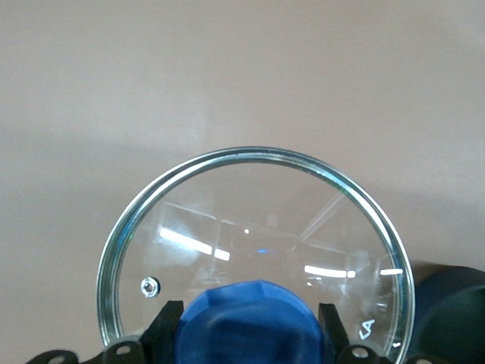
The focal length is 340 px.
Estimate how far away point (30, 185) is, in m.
0.490
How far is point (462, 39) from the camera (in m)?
0.414
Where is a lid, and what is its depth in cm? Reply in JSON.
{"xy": [237, 215], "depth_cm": 43.0}
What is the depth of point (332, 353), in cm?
12.4
